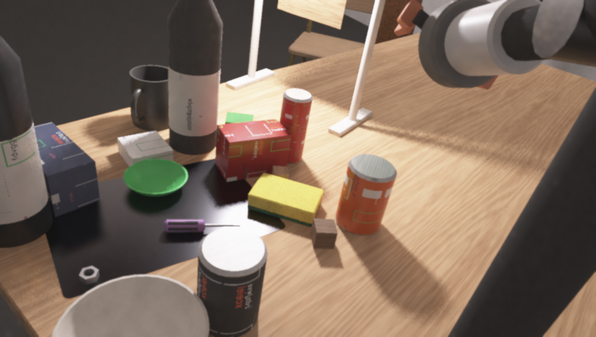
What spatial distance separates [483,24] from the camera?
13.76 inches

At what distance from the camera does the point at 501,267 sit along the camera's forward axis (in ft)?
0.744

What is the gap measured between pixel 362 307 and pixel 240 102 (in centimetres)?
60.2

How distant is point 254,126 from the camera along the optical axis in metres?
0.771

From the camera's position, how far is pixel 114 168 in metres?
0.740

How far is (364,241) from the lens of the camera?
68.0 cm

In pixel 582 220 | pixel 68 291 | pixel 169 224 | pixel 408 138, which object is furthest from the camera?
pixel 408 138

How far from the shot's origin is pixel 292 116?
776 mm

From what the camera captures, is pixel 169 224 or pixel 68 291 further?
pixel 169 224

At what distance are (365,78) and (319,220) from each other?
415mm

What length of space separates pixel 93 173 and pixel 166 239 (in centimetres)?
14.5

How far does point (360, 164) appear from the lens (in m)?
0.655

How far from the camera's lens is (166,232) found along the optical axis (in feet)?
2.053

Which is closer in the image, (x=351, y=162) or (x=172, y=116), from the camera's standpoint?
(x=351, y=162)

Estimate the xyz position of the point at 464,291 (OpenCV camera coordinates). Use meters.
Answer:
(0.235, 0.174, 0.621)

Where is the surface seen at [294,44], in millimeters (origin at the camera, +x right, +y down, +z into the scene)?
(-18, -705, 2499)

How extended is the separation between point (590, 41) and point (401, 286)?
0.425 meters

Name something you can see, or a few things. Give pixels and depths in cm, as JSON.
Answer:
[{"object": "mug", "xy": [150, 97], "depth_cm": 82.0}, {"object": "screwdriver", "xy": [190, 225], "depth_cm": 62.7}, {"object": "box", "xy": [144, 147], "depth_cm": 75.5}, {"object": "can", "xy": [296, 120], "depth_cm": 77.9}]
